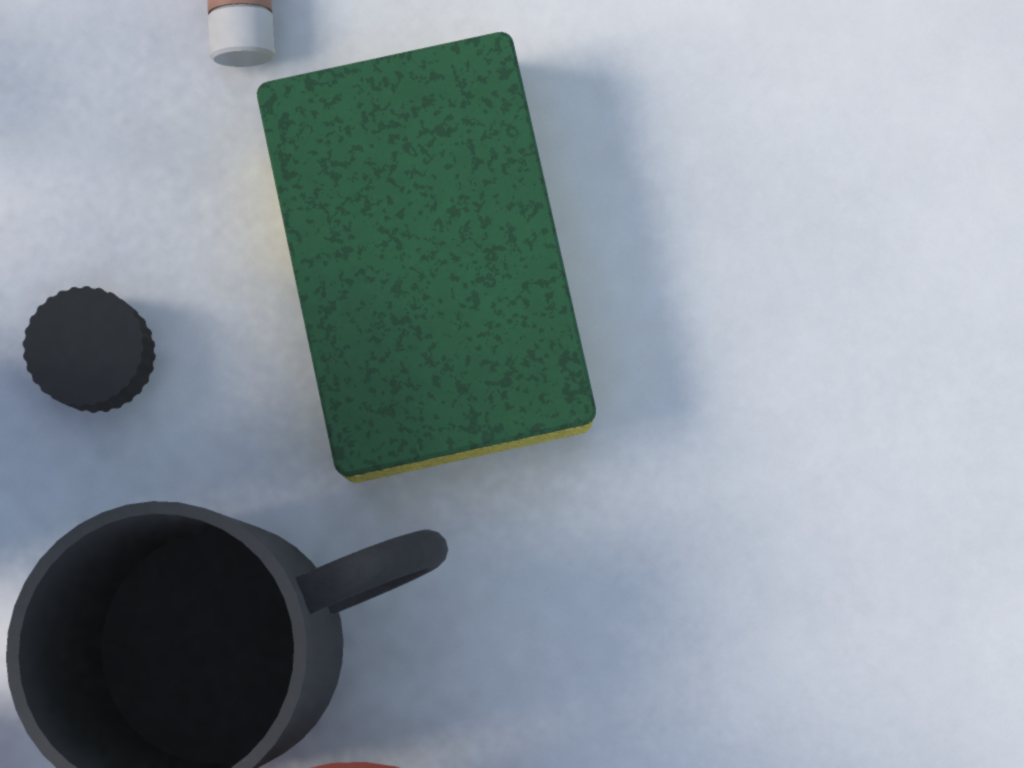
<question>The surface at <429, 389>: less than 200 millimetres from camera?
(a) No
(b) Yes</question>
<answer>a</answer>
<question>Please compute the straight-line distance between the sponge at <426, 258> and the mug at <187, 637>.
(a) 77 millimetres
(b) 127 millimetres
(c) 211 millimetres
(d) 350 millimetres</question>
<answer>b</answer>
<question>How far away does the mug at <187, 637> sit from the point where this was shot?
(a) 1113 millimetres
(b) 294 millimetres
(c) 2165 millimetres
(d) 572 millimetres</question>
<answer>d</answer>
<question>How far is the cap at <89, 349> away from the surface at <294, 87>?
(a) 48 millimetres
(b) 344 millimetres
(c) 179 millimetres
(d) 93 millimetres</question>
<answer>d</answer>
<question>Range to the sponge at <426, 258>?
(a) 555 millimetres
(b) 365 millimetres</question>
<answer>a</answer>
